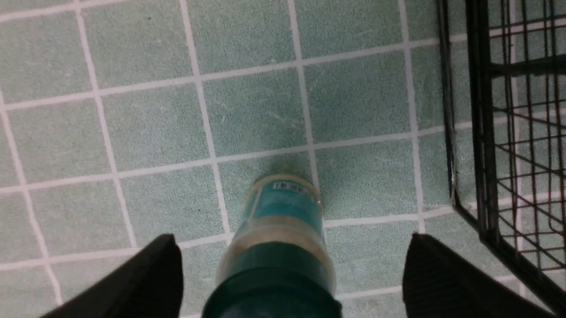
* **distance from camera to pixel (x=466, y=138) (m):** 0.191
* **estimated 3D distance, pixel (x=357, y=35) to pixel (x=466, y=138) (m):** 0.071
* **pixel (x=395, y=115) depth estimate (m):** 0.190
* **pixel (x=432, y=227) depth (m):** 0.201
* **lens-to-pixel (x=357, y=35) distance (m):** 0.184
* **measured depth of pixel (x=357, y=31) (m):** 0.184
